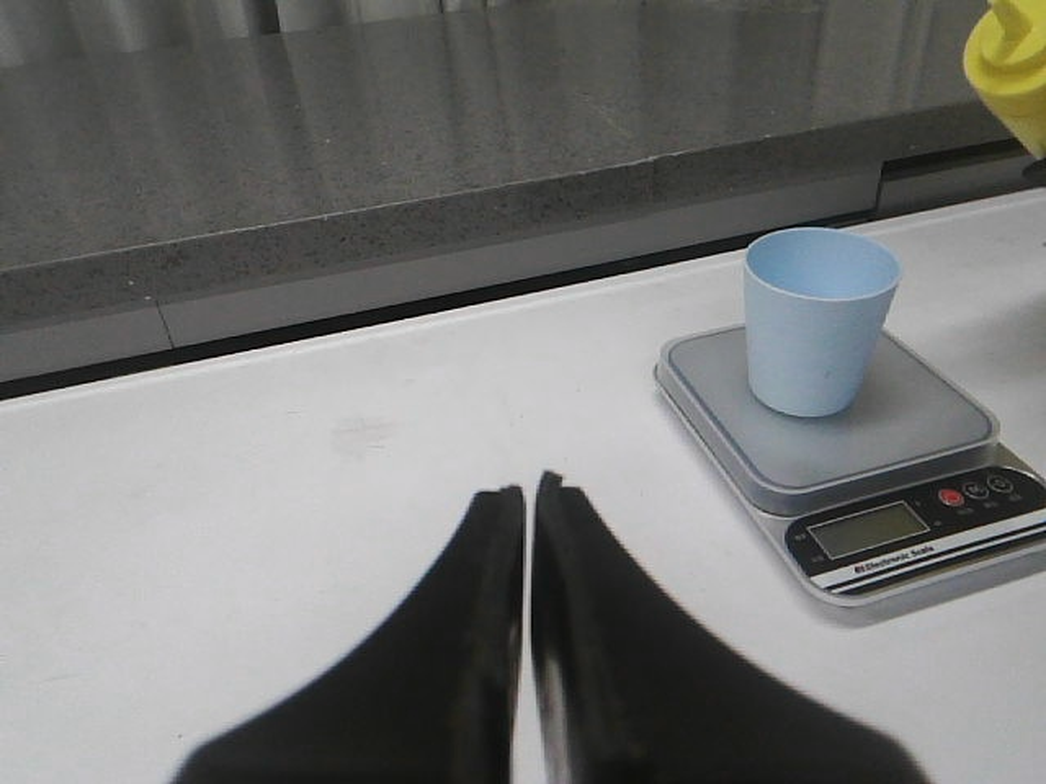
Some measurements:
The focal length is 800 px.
spatial distance the yellow bottle near (x=1009, y=67) to the scale near (x=858, y=438) - 0.20 m
the cup end-to-end length - 0.10 m
